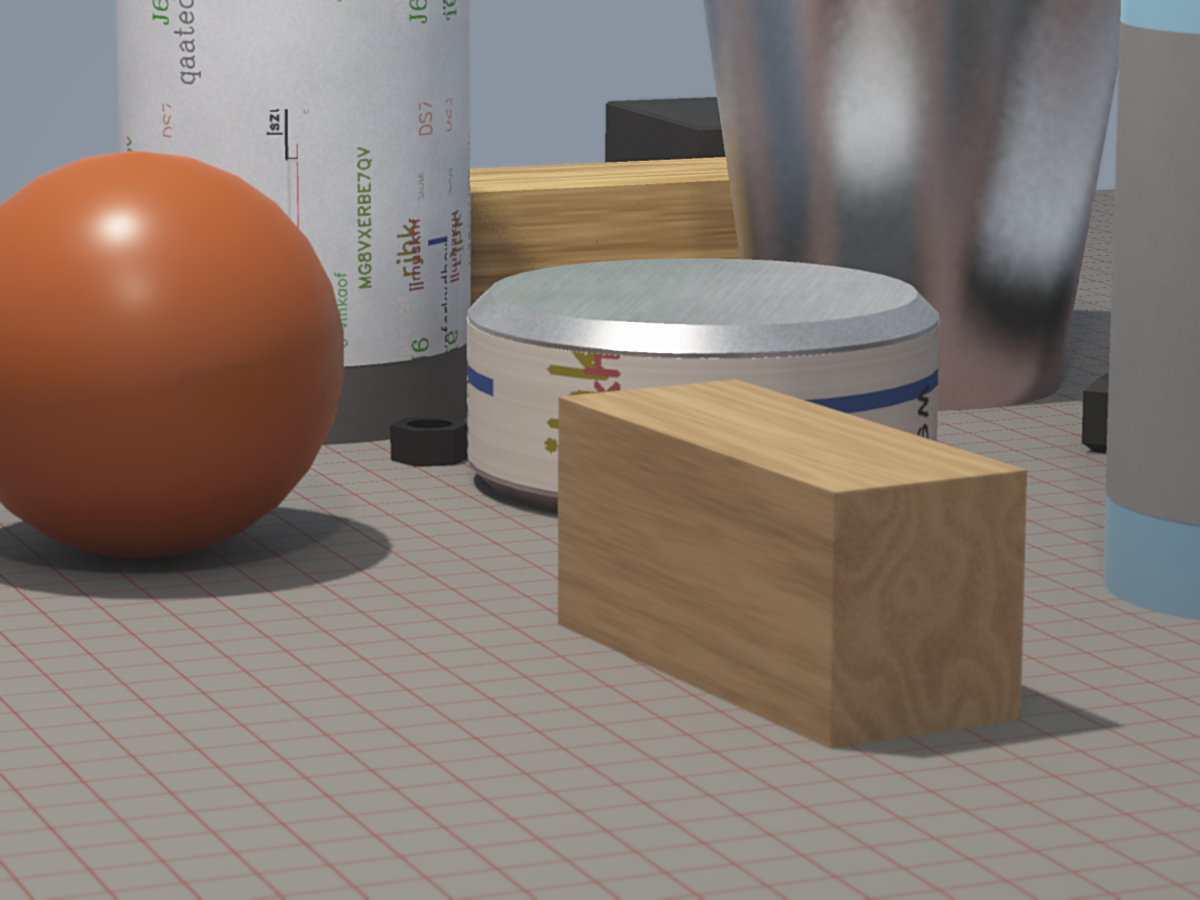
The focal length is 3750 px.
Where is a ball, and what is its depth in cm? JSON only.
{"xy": [158, 354], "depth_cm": 58.4}
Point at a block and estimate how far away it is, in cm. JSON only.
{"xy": [794, 559], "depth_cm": 51.3}
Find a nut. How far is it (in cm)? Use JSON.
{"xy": [428, 441], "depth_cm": 69.2}
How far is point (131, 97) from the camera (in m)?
0.716
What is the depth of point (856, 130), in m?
0.731
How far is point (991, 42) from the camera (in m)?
0.724
